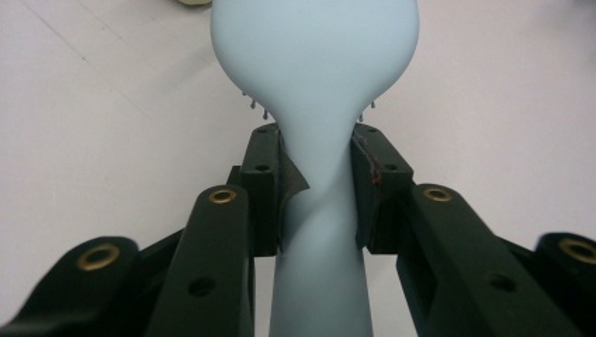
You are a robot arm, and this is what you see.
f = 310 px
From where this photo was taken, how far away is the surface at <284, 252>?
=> 9 cm
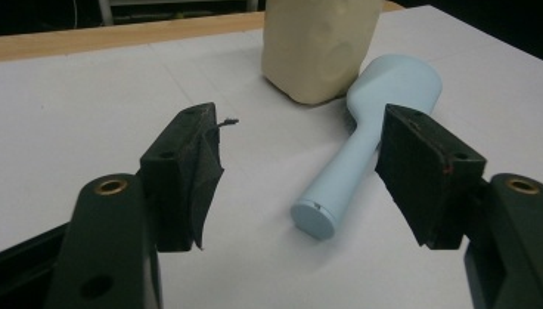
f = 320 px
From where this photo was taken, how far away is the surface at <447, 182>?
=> 8 cm
